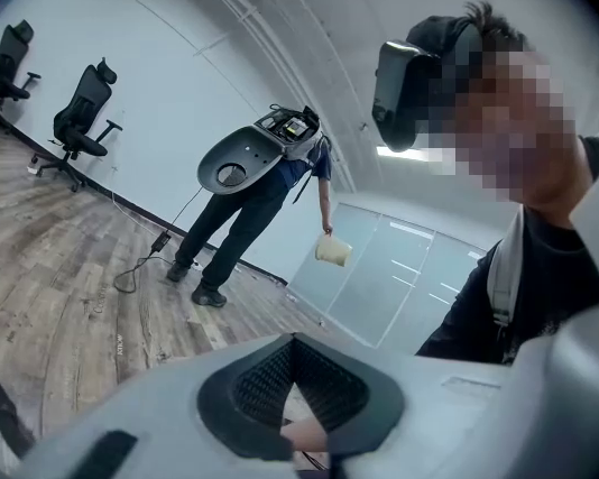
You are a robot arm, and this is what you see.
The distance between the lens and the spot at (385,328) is 244 centimetres.
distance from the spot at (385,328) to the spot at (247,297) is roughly 231 centimetres
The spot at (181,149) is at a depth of 176 centimetres.
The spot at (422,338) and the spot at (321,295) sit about 194 centimetres from each other.
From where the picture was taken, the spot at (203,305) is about 91 centimetres away.
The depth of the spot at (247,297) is 153 centimetres.
